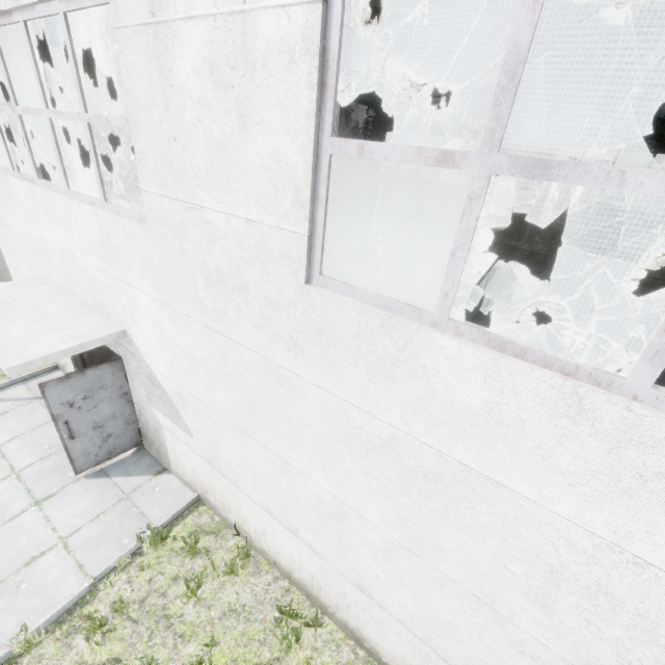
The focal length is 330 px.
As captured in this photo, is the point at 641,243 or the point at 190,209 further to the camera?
the point at 641,243

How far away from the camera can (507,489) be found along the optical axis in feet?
7.87

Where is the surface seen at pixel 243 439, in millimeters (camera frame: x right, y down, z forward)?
(-1178, 1413, 4410)

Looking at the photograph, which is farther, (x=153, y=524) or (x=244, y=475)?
(x=153, y=524)

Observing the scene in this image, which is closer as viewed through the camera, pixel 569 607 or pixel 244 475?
pixel 569 607

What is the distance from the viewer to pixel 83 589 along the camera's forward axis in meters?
4.72

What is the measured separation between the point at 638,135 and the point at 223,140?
1667 centimetres

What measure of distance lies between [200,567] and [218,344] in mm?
3599

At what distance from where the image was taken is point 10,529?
17.8 feet

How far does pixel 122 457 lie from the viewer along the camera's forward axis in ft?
22.3

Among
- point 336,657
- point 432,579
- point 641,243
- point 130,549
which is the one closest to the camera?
point 432,579

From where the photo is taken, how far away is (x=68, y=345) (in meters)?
4.85

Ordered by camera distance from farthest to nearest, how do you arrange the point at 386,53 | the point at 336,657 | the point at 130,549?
the point at 386,53
the point at 130,549
the point at 336,657

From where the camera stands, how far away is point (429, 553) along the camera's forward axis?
3.11 m

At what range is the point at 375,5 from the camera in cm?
702

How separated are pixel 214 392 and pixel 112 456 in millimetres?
3959

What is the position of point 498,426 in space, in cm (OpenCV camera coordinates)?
(113, 64, 227)

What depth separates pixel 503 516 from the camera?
98.4 inches

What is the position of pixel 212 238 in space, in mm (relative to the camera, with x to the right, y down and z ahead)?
(-1198, -938, 3318)

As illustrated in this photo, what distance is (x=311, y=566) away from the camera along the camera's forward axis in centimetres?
458

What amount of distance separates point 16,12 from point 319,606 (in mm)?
8759

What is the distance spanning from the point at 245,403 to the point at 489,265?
53.5ft

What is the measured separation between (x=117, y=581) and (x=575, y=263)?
18.5m
